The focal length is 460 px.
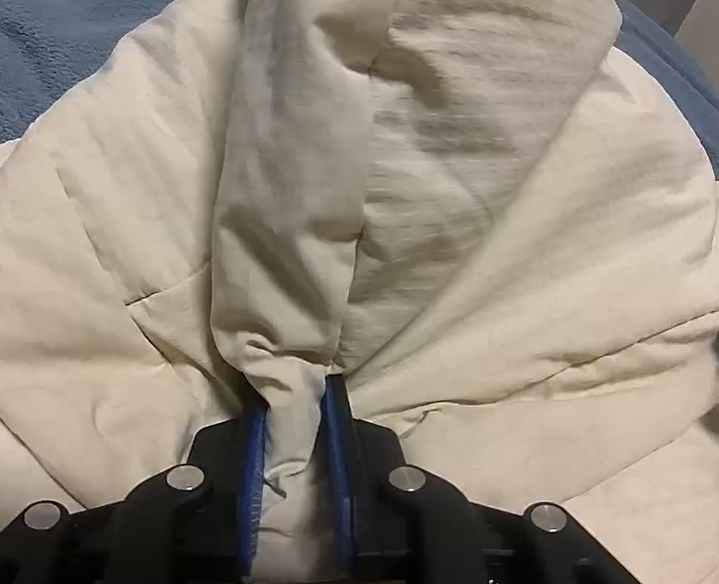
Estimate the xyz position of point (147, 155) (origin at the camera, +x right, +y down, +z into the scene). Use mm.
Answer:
(-48, -32, 95)

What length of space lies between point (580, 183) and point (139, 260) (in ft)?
0.372

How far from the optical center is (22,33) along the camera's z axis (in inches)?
6.16

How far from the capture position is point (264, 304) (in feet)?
0.289

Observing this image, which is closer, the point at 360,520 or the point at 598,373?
the point at 360,520

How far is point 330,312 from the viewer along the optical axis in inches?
3.51

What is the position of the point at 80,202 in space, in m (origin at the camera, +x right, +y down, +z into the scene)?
(-0.065, -0.021, 0.092)

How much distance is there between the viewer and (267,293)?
8.8 centimetres

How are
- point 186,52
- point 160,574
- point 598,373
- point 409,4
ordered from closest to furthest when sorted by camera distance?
point 160,574, point 409,4, point 186,52, point 598,373

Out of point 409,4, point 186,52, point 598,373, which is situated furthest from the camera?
point 598,373

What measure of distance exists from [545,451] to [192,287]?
98mm

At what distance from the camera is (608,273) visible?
4.69 inches

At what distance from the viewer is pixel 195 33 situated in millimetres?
99

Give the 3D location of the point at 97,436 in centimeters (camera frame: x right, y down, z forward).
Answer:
(-5.5, 3.2, 8.4)

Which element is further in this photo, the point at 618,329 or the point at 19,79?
the point at 19,79

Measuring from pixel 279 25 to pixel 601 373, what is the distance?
0.403 feet

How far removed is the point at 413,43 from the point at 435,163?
0.081 feet

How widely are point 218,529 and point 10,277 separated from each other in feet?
0.241

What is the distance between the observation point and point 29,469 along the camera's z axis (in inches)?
2.98

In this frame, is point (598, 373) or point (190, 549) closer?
point (190, 549)

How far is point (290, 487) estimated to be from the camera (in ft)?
0.293

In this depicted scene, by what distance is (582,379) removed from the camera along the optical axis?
0.120m
